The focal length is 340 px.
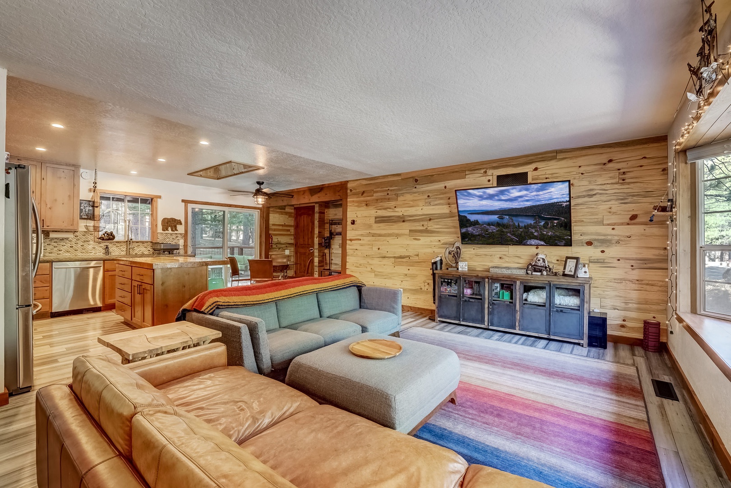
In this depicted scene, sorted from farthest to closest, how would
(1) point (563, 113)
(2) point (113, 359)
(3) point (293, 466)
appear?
(1) point (563, 113) > (2) point (113, 359) > (3) point (293, 466)

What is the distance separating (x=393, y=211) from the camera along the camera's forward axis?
619 centimetres

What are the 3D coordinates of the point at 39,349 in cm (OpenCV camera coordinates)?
(-364, 118, 376)

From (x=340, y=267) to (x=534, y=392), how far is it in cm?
709

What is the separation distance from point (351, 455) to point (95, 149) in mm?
5396

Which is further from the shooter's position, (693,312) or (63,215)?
(63,215)

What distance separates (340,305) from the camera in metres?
3.83

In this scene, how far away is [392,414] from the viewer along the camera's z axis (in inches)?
70.9

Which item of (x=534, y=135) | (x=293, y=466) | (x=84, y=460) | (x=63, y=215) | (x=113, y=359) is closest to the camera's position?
(x=84, y=460)

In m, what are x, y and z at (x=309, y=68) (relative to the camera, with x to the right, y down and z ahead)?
(-0.39, -1.21, 2.33)

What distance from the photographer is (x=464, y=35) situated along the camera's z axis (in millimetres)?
1941

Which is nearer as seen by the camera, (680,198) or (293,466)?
(293,466)

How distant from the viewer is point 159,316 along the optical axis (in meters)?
4.03

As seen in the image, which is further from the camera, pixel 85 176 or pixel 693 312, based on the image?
pixel 85 176

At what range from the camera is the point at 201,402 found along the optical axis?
162 centimetres

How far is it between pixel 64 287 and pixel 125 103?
4.08 m

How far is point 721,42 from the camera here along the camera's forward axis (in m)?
1.93

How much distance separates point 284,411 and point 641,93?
3.46 metres

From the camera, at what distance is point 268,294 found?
3.15 meters

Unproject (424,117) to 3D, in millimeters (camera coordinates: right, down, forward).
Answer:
(563, -1211, 3219)

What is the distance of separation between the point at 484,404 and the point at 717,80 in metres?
2.48

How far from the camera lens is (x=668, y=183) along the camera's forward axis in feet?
12.4

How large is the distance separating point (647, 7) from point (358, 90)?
69.8 inches
